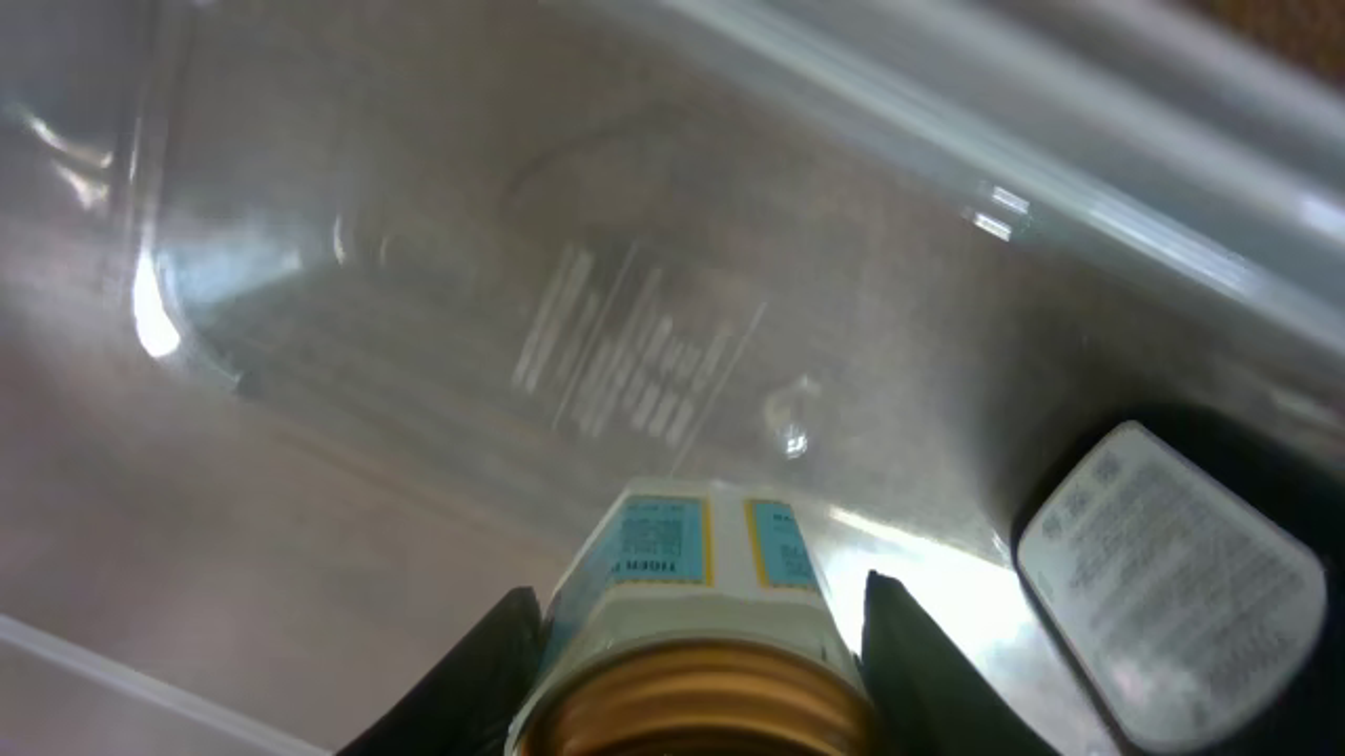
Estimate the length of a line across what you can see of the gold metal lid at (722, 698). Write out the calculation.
True span ≈ 3.1 cm
Edge pixels: (557, 698), (862, 698)
Span in the image = 862 − 557 = 305 px
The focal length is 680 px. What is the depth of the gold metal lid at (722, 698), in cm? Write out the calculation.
Depth = focal length × true span / span in the image = 680 × 3.1 / 305 = 6.9 cm
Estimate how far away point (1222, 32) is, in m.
0.116
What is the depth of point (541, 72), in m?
0.129
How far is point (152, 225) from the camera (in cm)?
14.9
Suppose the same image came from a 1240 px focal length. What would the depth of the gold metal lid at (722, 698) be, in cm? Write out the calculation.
Depth = focal length × true span / span in the image = 1240 × 3.1 / 305 = 12.6 cm
